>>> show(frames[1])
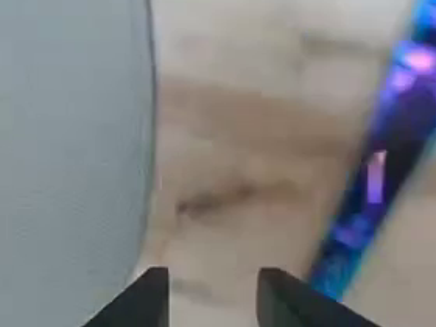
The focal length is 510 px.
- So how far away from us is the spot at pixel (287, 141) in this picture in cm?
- The depth is 12.7 centimetres.
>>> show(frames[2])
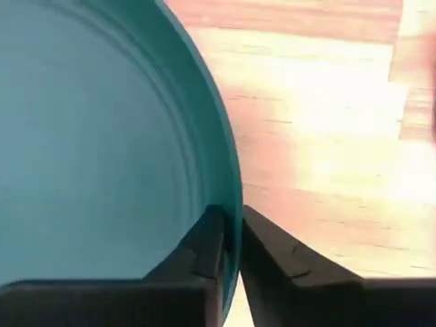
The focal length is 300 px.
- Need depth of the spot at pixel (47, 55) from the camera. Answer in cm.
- Roughly 11.2 centimetres from the viewpoint.
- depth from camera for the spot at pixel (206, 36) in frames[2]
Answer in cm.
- I'd say 10.9 centimetres.
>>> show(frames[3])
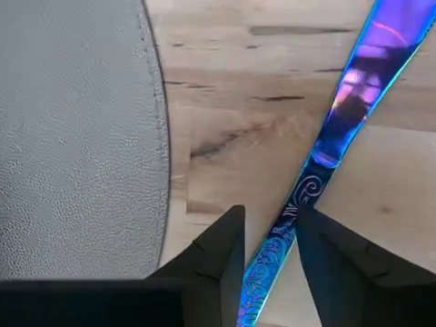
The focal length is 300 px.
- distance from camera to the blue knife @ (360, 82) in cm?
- It's roughly 9.8 centimetres from the lens.
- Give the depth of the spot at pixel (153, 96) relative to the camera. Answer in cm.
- I'd estimate 11.5 centimetres.
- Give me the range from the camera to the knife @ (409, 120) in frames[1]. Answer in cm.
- Depth: 12.5 centimetres.
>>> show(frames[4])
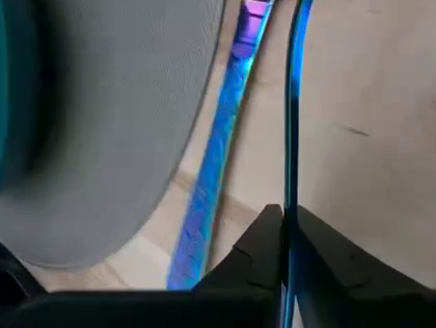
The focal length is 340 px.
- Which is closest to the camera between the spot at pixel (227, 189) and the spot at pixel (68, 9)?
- The spot at pixel (227, 189), I think.
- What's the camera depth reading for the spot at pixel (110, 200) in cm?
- The spot at pixel (110, 200) sits about 19.2 centimetres away.
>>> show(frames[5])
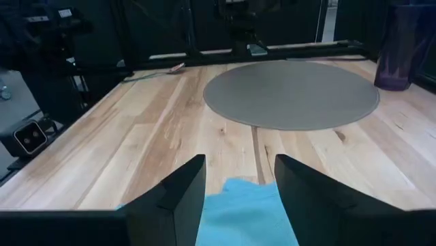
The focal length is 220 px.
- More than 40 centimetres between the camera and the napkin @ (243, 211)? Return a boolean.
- false
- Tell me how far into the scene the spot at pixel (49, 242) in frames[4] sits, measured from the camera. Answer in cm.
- 24.3 centimetres, roughly.
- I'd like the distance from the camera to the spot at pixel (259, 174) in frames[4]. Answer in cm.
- That's 12.9 centimetres.
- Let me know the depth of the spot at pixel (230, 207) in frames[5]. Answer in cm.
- 24.0 centimetres.
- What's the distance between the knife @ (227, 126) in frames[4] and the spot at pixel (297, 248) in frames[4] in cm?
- Around 6.2 centimetres.
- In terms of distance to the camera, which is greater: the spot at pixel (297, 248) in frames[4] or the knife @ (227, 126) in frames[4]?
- The knife @ (227, 126) in frames[4] is the farther one.
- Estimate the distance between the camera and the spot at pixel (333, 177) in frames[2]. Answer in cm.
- About 11.5 centimetres.
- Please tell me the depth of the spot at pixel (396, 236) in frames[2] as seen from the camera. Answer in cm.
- Maybe 11.7 centimetres.
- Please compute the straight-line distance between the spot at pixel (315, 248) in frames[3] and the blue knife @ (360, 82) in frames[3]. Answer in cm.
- Around 5.9 centimetres, point to point.
